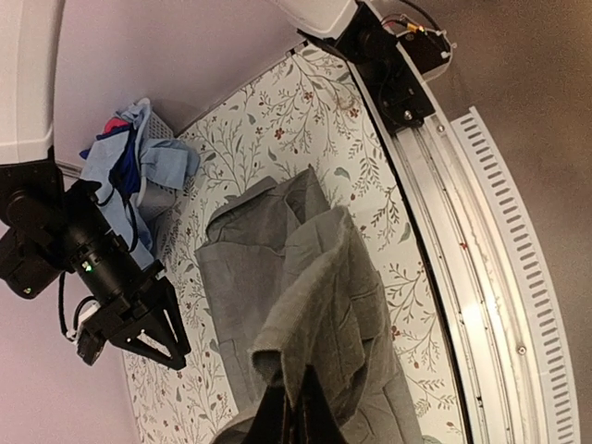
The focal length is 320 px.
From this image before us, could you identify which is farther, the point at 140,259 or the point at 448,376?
the point at 140,259

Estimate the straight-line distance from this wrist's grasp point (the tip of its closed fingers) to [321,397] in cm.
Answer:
2.3

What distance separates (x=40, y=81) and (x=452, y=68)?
0.446m

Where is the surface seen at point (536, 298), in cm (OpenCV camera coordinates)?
(26.0, 8.6, 26.0)

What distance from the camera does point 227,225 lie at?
497 millimetres

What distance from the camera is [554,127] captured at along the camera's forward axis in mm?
272

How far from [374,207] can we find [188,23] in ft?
1.452

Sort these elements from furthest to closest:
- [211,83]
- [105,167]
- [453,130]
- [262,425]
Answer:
[211,83]
[105,167]
[453,130]
[262,425]

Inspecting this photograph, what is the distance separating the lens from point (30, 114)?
6.19 inches

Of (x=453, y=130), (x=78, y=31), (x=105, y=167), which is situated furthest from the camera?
(x=105, y=167)

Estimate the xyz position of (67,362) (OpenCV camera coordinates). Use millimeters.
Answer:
(-516, 330, 543)

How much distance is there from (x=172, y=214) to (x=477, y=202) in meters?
0.542

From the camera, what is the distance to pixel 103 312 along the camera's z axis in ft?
0.772

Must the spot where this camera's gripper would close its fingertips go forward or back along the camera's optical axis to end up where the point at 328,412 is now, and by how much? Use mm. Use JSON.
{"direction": "back", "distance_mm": 28}

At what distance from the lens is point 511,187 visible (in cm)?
29.6

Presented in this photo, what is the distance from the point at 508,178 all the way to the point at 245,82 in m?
0.482

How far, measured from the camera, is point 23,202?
0.176m

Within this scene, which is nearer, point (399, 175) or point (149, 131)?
point (399, 175)

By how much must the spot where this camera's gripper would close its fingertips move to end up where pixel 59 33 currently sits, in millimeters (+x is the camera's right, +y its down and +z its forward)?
(-159, -177, 54)

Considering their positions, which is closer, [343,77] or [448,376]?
[448,376]

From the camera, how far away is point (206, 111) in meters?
0.616

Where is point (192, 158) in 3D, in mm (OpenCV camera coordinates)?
(-188, -111, 565)

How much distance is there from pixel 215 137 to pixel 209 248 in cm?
21.8

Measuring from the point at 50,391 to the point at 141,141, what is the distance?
0.582 meters

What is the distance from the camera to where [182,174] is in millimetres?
531

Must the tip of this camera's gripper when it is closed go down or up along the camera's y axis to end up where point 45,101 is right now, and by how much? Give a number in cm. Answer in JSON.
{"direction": "up", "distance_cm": 13.3}

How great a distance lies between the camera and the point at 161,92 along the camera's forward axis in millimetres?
603
